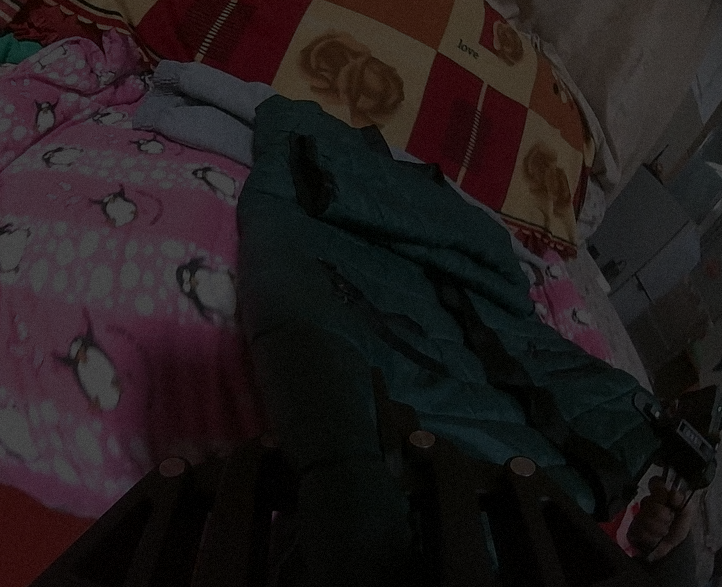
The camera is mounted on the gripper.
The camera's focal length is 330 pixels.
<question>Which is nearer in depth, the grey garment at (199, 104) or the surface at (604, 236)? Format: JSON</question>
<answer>{"value": "grey garment at (199, 104)"}</answer>
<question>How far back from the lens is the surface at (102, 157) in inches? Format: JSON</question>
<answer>{"value_in": 10.0}</answer>
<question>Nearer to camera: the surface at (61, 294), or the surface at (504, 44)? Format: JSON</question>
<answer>{"value": "surface at (61, 294)"}</answer>
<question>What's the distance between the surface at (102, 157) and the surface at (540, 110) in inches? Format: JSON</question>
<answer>{"value_in": 34.7}</answer>
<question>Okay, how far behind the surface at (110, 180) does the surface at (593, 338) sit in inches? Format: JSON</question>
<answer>{"value_in": 13.0}</answer>
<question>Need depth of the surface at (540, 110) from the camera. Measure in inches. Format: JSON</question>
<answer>{"value_in": 25.2}</answer>
